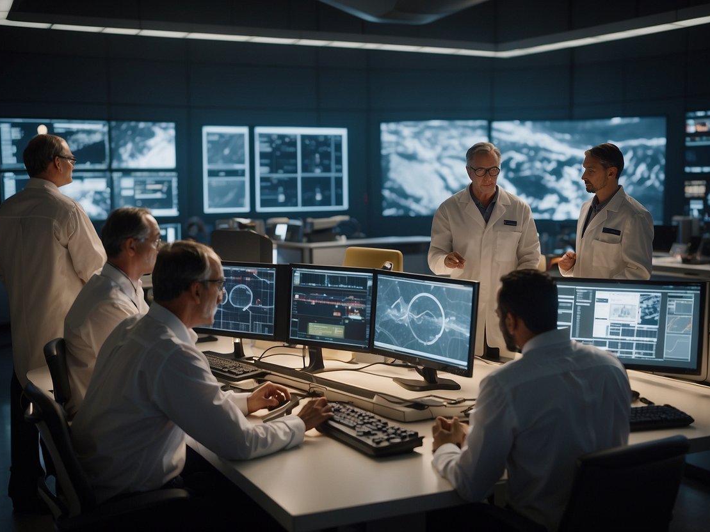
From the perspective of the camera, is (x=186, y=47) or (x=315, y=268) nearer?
(x=315, y=268)

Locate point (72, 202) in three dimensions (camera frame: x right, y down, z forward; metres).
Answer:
(-1.32, -0.30, 3.36)

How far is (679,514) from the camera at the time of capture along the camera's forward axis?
3.33 metres

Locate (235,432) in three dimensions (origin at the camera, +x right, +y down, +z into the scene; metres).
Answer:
(-0.32, 0.45, 1.93)

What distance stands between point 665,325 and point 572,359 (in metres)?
0.87

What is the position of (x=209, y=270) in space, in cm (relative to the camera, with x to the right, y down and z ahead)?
(-41, 1, 204)

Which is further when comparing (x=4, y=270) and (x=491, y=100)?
(x=491, y=100)

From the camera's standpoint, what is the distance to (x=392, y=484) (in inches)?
71.7

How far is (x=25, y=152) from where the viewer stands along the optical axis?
134 inches

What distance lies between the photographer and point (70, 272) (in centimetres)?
338

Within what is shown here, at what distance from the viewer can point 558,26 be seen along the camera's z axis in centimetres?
923

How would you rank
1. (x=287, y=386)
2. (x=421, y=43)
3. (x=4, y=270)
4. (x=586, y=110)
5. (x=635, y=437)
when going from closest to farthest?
1. (x=635, y=437)
2. (x=287, y=386)
3. (x=4, y=270)
4. (x=421, y=43)
5. (x=586, y=110)

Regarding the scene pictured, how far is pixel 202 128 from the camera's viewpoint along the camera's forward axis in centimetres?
920

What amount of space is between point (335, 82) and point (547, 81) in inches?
114

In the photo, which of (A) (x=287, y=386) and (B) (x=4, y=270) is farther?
(B) (x=4, y=270)

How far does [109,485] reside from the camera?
6.32 feet

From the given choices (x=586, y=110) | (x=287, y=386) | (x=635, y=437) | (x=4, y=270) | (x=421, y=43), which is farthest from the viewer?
(x=586, y=110)

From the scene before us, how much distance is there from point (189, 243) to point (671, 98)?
8255mm

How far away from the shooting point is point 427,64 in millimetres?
10121

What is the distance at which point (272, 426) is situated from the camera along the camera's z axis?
2.06 m

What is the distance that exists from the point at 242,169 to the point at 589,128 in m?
4.62

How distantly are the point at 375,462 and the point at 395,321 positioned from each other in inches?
28.9

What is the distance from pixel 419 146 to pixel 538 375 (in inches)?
340
